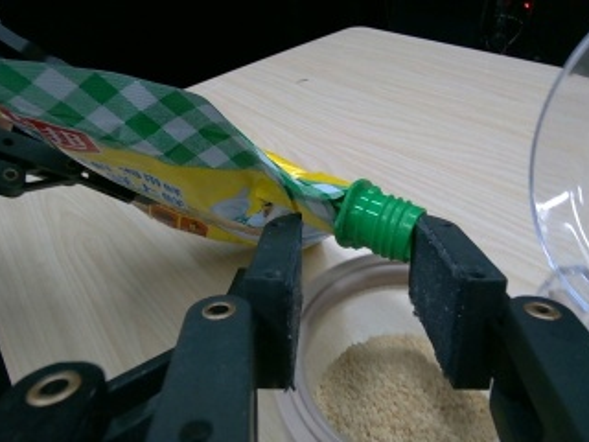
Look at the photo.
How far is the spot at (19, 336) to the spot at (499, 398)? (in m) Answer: 0.278
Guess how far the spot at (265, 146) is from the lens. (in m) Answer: 0.392
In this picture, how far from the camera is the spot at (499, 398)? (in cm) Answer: 6.9
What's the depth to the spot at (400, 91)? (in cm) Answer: 45.5
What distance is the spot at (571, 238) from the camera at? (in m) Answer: 0.108
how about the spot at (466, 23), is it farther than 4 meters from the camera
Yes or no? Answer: no
